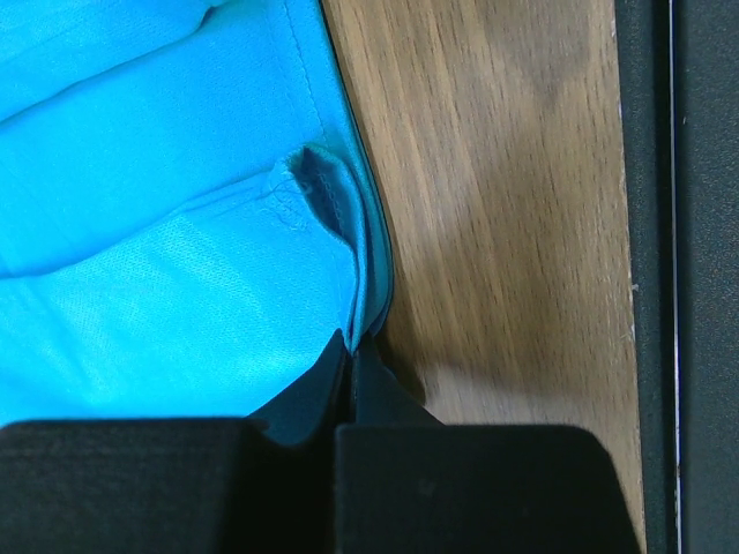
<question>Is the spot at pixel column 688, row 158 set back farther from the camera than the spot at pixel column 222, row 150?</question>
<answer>no</answer>
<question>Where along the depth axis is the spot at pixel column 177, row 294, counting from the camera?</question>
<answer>17.9 cm</answer>
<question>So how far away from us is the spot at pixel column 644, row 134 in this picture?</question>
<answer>10.0 cm</answer>
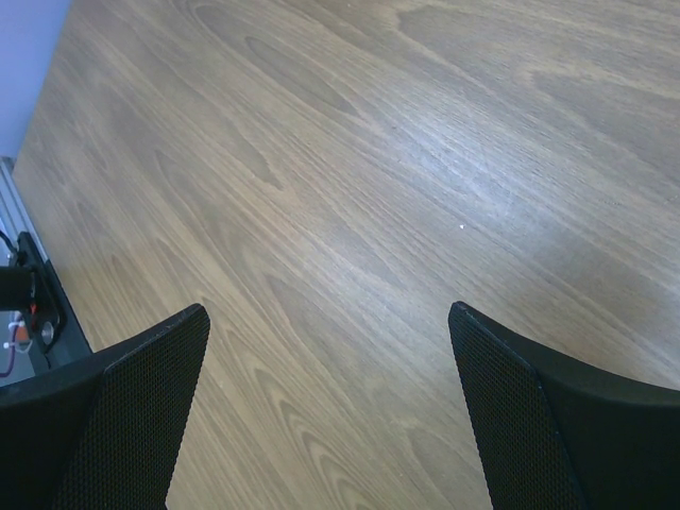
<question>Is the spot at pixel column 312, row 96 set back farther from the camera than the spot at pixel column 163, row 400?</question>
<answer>yes</answer>
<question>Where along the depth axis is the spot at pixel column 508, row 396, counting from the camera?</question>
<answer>9.7 cm</answer>
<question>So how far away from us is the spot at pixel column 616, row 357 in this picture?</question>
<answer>20.3 cm</answer>
